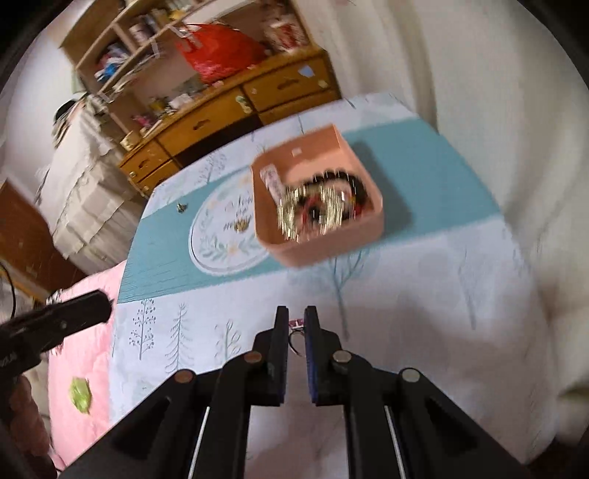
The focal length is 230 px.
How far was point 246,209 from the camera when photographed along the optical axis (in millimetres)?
325

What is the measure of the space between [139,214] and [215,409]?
1489 mm

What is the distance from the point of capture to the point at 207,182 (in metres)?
0.42

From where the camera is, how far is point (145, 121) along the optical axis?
103.6 centimetres

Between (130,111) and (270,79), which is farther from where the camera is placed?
(130,111)

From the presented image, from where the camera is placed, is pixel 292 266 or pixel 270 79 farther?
pixel 270 79

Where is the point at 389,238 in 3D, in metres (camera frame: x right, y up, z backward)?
(0.098, 0.016, -0.220)

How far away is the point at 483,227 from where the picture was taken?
0.18 m

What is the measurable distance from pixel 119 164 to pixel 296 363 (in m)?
1.34

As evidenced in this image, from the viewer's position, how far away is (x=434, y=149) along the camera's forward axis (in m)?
0.25

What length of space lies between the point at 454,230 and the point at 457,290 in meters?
0.07

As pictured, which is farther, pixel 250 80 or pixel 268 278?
pixel 250 80

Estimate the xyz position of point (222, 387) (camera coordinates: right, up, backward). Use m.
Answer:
(-0.023, -0.043, -0.060)

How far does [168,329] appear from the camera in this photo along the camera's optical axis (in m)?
0.27

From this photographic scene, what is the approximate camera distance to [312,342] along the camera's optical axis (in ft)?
0.29

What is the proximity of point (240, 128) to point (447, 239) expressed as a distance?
3.106 feet

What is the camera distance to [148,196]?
1.13 metres
